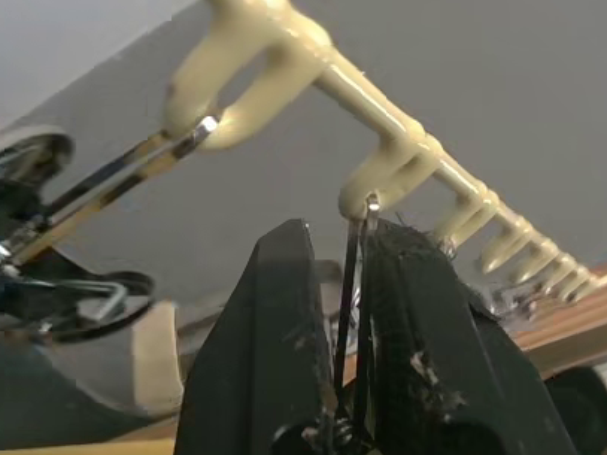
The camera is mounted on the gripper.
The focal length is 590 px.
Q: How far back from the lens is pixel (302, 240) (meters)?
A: 0.084 meters.
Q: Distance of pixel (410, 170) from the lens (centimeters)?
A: 10.3 centimeters.
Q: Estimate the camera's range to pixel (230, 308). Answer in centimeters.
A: 7.5 centimeters.
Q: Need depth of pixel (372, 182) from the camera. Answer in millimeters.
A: 101 millimeters.
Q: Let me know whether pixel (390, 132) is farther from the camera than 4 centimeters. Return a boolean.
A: True
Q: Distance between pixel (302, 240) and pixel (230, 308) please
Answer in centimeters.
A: 1.5 centimeters.
